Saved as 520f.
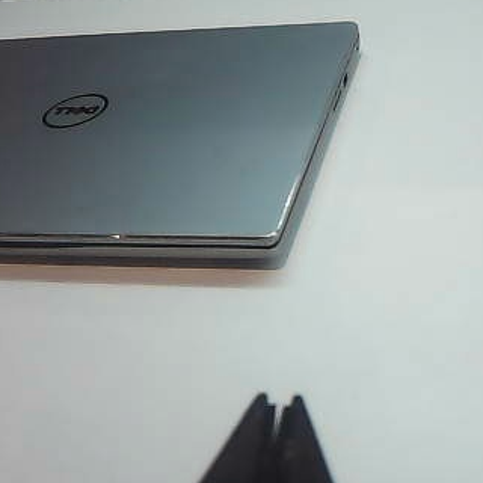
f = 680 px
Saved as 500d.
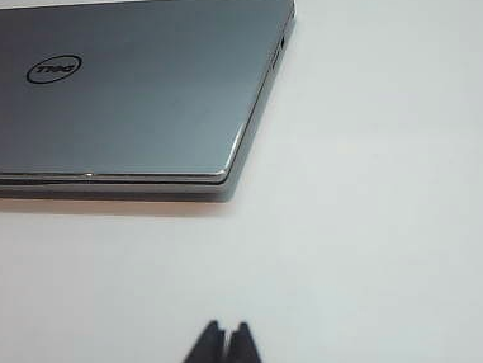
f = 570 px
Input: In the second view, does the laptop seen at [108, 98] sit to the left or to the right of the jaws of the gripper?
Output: Left
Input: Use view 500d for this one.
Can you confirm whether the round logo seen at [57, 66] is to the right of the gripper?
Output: No
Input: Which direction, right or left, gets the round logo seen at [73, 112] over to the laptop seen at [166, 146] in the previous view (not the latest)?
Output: Right
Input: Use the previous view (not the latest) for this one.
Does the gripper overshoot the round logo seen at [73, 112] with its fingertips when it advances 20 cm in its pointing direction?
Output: No
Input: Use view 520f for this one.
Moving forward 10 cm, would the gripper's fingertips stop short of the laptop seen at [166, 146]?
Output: Yes
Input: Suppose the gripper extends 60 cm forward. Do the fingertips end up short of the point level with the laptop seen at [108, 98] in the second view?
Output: No
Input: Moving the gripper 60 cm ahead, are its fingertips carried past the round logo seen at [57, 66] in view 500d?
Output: Yes
